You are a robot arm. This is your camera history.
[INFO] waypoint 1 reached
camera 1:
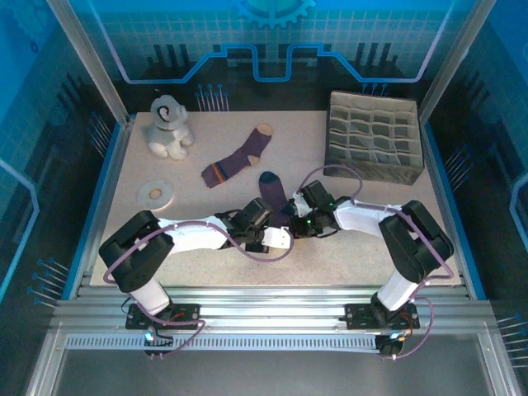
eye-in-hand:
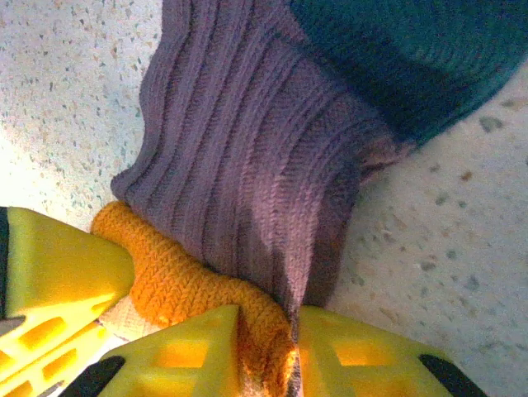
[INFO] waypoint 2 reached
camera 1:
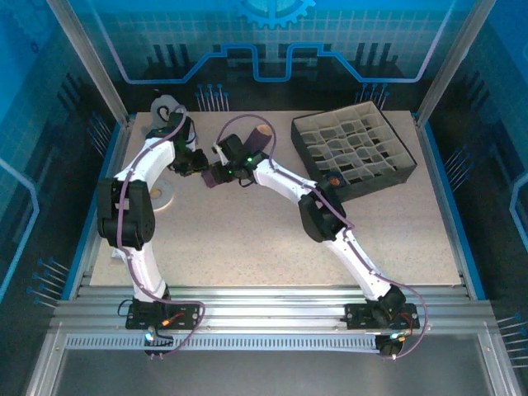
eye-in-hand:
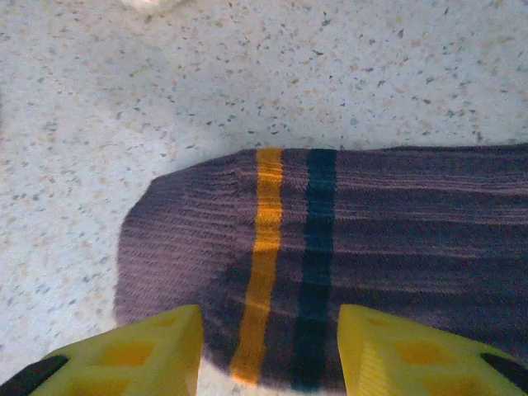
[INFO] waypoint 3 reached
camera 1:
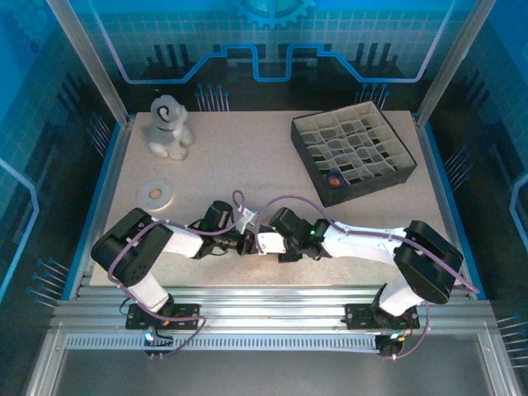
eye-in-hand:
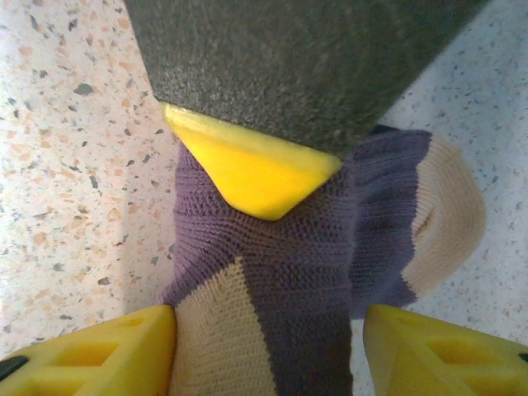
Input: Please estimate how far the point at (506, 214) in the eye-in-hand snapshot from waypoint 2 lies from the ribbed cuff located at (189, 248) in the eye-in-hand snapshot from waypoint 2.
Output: 10.6 cm
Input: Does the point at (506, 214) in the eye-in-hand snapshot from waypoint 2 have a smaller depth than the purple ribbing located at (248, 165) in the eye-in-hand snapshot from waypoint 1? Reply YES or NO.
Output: NO
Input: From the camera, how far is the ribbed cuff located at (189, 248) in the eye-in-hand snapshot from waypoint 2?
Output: 11.6 cm
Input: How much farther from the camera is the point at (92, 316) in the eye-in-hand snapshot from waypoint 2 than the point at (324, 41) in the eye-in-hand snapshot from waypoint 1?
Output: 6.6 cm
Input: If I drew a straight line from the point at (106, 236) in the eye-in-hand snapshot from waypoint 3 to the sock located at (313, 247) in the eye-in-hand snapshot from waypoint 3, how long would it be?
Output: 7.0 cm
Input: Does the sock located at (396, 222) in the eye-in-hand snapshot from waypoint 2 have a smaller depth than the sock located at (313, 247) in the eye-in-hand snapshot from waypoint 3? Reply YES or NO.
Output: NO
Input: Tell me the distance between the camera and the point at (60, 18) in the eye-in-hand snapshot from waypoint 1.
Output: 13.5 cm
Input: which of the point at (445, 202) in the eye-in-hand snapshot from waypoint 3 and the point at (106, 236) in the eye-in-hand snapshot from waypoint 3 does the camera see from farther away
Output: the point at (445, 202) in the eye-in-hand snapshot from waypoint 3
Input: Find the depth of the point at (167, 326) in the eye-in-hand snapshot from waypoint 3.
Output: 8.5 cm
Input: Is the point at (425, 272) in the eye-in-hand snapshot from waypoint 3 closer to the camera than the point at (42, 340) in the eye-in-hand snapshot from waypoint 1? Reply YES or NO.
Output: NO
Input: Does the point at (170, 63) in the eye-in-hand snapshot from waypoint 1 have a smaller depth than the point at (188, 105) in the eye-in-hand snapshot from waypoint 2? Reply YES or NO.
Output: YES
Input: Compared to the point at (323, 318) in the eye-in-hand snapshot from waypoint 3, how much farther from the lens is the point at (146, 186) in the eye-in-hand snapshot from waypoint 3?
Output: 2.9 cm
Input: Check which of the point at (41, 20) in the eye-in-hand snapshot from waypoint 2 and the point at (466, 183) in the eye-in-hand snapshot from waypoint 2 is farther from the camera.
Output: the point at (41, 20) in the eye-in-hand snapshot from waypoint 2
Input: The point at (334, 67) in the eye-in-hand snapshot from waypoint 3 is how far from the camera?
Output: 4.4 cm
